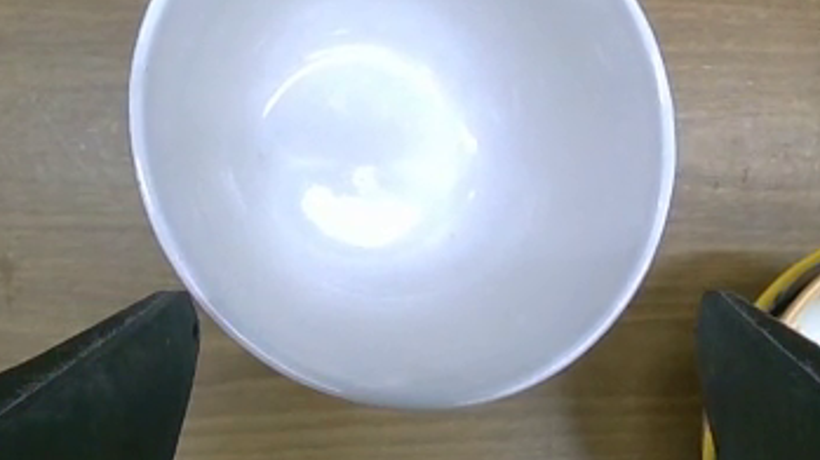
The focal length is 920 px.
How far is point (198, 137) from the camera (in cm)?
19.8
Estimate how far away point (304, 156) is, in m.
0.234
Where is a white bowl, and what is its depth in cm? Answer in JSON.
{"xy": [407, 127], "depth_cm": 24.3}
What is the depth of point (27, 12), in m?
0.253
